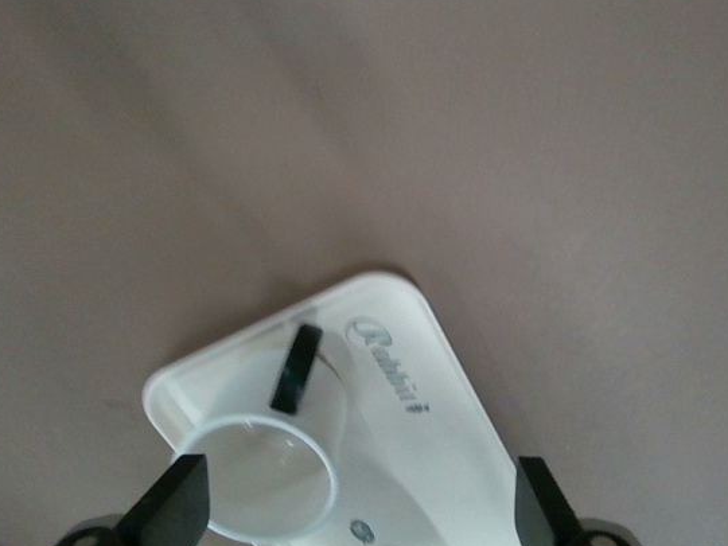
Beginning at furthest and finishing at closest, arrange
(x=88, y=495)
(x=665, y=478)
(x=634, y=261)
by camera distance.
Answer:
(x=88, y=495) → (x=665, y=478) → (x=634, y=261)

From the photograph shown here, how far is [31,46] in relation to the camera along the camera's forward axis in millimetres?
306

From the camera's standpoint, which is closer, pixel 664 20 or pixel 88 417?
pixel 664 20

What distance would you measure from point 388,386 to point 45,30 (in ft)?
0.973

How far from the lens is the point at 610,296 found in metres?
0.332

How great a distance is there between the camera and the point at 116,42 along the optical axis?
0.991 ft

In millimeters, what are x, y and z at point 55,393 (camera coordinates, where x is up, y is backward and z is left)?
(-89, -392, 226)

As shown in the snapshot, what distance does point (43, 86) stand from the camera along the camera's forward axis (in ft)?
1.029

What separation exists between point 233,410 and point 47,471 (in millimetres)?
231

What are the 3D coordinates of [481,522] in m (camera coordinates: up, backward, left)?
(-0.199, -0.403, -0.093)

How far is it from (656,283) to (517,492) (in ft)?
0.789

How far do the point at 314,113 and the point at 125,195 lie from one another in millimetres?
130

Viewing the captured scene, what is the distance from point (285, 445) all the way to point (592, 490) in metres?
0.238

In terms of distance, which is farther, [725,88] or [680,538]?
[680,538]

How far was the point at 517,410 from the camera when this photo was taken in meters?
0.368

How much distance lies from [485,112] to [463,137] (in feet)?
0.061

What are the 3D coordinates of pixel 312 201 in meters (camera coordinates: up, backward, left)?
(0.044, -0.326, 0.031)

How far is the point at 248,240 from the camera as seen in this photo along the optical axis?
338mm

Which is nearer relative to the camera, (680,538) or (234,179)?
(234,179)

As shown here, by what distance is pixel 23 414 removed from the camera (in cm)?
40.1

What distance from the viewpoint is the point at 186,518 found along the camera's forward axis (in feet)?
0.449

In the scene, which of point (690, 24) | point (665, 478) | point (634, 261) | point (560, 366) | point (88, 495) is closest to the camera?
point (690, 24)

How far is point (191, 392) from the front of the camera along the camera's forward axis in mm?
377
